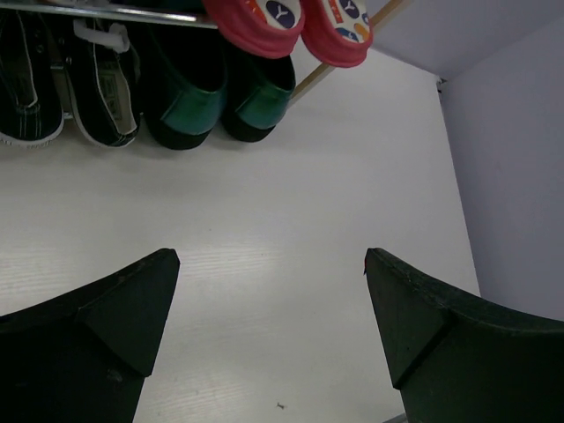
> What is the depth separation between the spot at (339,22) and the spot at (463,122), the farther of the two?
~53.1cm
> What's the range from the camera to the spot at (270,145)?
~53.2cm
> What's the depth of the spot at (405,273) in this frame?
~10.9cm
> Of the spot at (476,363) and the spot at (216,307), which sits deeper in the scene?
The spot at (216,307)
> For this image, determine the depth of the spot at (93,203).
~38.2cm
